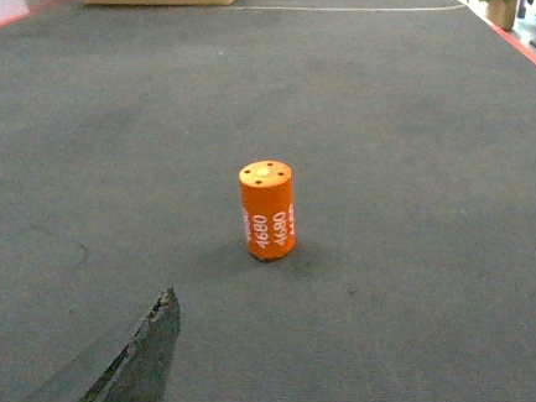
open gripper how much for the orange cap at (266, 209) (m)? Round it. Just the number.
0.04
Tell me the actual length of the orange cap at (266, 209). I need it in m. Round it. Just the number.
0.09
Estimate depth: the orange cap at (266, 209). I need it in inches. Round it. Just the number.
16
